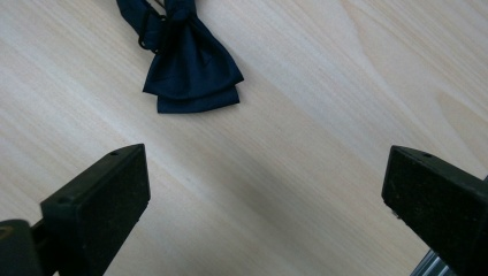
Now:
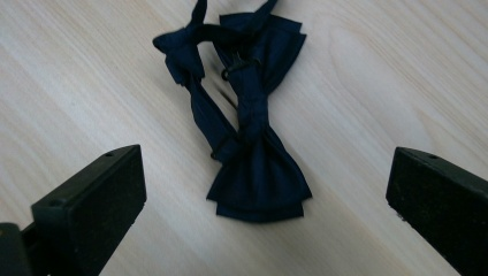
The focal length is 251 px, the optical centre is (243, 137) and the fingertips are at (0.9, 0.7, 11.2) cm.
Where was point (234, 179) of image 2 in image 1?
[167, 71]
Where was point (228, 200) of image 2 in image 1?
[164, 92]
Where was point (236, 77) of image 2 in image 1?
out of view
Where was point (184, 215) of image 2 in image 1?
[128, 118]
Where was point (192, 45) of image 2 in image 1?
out of view
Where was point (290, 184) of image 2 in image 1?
[221, 68]
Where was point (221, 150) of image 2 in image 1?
[147, 32]
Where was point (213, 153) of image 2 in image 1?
[140, 39]
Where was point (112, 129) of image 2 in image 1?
[43, 41]
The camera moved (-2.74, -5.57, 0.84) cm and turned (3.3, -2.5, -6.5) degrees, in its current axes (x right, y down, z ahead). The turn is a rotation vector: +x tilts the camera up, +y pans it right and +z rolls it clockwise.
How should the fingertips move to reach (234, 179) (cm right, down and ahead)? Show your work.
Same point in image 1: (167, 71)
Lens distortion: small
Without the rotation = (167, 71) rotated by (-3.3, 2.5, 6.5) degrees = (187, 80)
Disparity in y = 80 - 179 = -99 px
Pixels from centre = 80 - 137 = -57 px
Depth = (focal length * move down - pixels from centre * move ahead) / disparity = (251 * (-5.57) - (-57) * 0.84) / (-99) = (-1398.07 - (-47.88)) / (-99) = -1350.19 / (-99) = 13.6 cm
Right of the camera = (x - centre x) * depth / focal length = (234 - 243) * 13.6 / 251 = -0.5 cm
Down from the camera = (y - centre y) * depth / focal length = (179 - 137) * 13.6 / 251 = 2.3 cm
From the fingertips = (right, down, depth) - fingertips = (-0.5, 2.3, 13.6) - (0.9, 0.7, 11.2) = (-1.4, 1.6, 2.4) cm
Between the fingers? no
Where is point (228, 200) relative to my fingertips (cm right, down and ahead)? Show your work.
Same point in image 1: (164, 92)
Lens distortion: small
Without the rotation = (164, 92) rotated by (-3.3, 2.5, 6.5) degrees = (181, 99)
Disparity in y = 99 - 200 = -101 px
Pixels from centre = 99 - 137 = -38 px
Depth = (focal length * move down - pixels from centre * move ahead) / disparity = (251 * (-5.57) - (-38) * 0.84) / (-101) = (-1398.07 - (-31.92)) / (-101) = -1366.15 / (-101) = 13.5 cm
Right of the camera = (x - centre x) * depth / focal length = (228 - 243) * 13.5 / 251 = -0.8 cm
Down from the camera = (y - centre y) * depth / focal length = (200 - 137) * 13.5 / 251 = 3.4 cm
From the fingertips = (right, down, depth) - fingertips = (-0.8, 3.4, 13.5) - (0.9, 0.7, 11.2) = (-1.7, 2.7, 2.3) cm
Between the fingers? no
